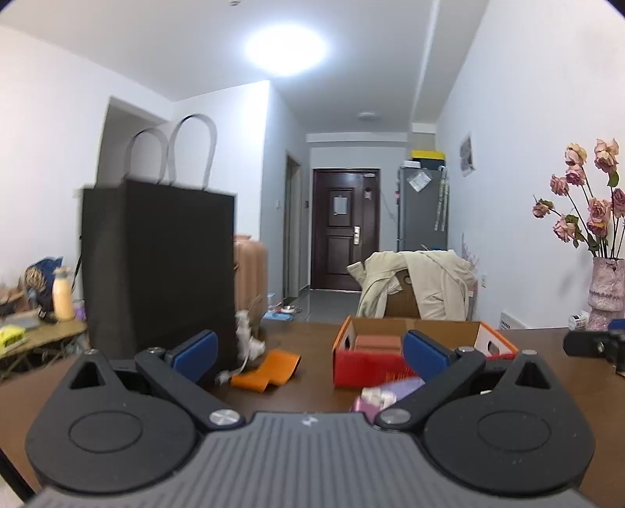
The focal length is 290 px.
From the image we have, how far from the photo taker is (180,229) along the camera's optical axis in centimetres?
38.0

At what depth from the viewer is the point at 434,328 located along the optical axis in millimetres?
639

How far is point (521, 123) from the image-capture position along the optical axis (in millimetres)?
1131

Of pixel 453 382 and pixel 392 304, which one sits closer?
pixel 453 382

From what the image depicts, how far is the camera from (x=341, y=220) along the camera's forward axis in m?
4.94

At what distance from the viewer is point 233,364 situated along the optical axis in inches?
20.41

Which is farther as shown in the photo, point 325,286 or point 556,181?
point 325,286

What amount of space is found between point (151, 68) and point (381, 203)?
3949 millimetres

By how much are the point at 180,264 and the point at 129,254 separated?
95mm

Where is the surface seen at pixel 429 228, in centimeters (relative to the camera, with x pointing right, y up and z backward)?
(132.6, 36.1, -307.2)

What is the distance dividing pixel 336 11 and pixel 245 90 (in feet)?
5.25

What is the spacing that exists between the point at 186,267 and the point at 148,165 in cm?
362.7

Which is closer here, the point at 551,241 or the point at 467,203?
the point at 551,241

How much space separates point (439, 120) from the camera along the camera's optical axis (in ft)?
10.23

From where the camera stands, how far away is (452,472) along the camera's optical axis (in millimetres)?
38

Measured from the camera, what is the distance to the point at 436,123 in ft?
10.70

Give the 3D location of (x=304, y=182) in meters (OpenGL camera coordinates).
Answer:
(-0.114, 1.268, -4.623)

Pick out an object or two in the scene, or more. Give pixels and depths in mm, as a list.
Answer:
- folded orange leather-like strip (270, 369): 518 mm
